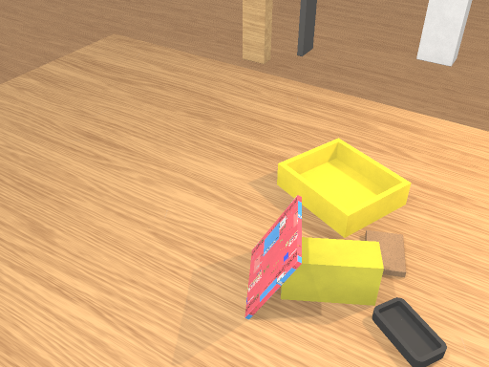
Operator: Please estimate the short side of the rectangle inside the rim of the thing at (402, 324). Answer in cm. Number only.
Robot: 3.1
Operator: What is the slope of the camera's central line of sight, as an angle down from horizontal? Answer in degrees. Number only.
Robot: 37
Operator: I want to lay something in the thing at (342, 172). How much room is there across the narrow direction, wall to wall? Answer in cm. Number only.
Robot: 10.3
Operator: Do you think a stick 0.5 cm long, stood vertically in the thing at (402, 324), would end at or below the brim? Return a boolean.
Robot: True
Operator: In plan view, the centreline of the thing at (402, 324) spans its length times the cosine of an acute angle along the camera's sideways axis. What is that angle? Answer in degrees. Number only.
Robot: 64
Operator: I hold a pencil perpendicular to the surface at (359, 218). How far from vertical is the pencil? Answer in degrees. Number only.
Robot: 90
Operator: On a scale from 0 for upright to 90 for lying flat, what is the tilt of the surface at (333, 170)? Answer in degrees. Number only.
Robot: 90
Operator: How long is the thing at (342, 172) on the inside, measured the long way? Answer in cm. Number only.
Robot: 12.5
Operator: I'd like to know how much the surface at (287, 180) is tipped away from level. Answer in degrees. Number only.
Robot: 90
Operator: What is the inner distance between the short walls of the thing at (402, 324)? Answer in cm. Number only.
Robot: 6.6
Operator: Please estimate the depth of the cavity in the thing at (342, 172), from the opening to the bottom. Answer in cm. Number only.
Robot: 3.0
